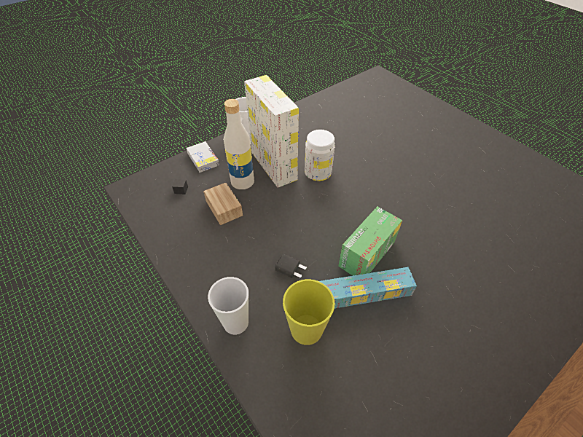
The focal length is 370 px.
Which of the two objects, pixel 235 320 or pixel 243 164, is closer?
pixel 235 320

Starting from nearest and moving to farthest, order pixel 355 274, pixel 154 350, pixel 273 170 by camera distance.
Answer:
pixel 355 274, pixel 273 170, pixel 154 350

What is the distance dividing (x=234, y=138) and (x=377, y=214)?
0.357 meters

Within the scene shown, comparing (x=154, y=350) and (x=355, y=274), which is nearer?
(x=355, y=274)

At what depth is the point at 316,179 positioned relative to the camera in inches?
37.52

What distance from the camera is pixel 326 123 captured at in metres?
1.122

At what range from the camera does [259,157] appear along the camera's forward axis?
99.1 centimetres

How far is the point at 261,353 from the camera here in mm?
678

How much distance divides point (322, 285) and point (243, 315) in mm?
147

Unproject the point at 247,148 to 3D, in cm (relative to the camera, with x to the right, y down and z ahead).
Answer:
(-10.2, -16.1, 86.0)

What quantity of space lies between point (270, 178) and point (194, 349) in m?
0.934

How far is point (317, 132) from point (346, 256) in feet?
1.077

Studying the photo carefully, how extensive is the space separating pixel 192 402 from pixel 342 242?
0.998m

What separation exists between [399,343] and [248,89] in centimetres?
63.4

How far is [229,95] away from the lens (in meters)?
2.755

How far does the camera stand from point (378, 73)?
4.283 ft

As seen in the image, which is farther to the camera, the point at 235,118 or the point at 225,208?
the point at 225,208

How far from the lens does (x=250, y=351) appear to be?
0.681 meters

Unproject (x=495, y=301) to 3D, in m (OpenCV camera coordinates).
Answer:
(0.410, 0.166, 0.745)

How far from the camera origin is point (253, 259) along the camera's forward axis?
0.809m

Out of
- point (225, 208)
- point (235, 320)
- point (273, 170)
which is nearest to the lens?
point (235, 320)

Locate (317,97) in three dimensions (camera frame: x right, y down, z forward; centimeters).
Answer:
(8.4, -39.6, 121.2)

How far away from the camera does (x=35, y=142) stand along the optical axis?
240.9cm
